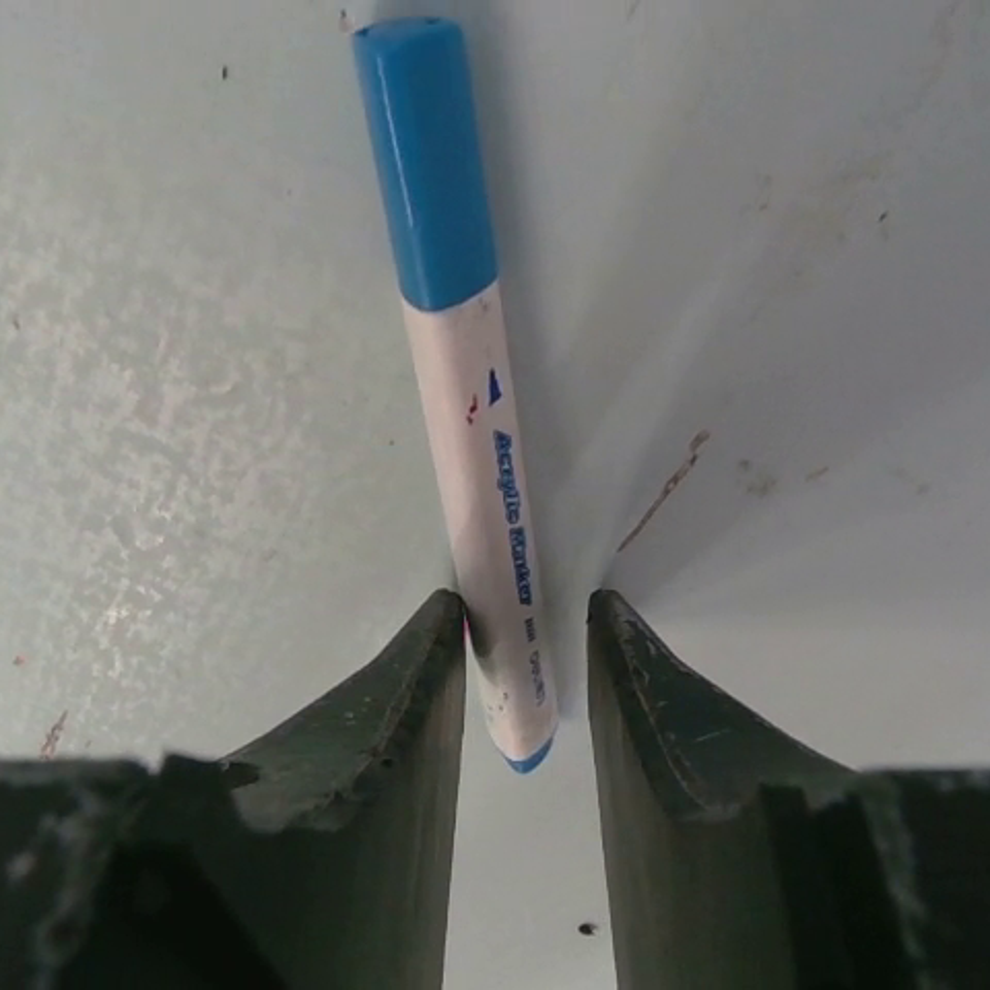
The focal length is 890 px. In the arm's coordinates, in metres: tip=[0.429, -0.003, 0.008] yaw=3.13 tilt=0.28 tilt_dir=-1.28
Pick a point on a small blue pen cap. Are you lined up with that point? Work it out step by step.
Small blue pen cap: at (413, 67)
Spot straight below the gripper: (522, 602)
Error right in the image ≈ -0.009 m
Error up in the image ≈ 0.084 m
Image right, in the arm's axes = (cos(yaw), sin(yaw)) = (cos(3.13), sin(3.13)) = (-1.000, 0.012)
Image up, in the arm's axes = (-sin(yaw), cos(yaw)) = (-0.012, -1.000)
Move = error right × image right + error up × image up = -0.009 × (-1.000, 0.012) + 0.084 × (-0.012, -1.000) = (0.008, -0.084) m
Goal = tip + move = (0.429, -0.003) + (0.008, -0.084) = (0.437, -0.087) m
Distance to move = √(0.008² + (-0.084)²) = 0.084 m
Lined up (within 0.02 m)? 0.084 ≥ 0.02, so no
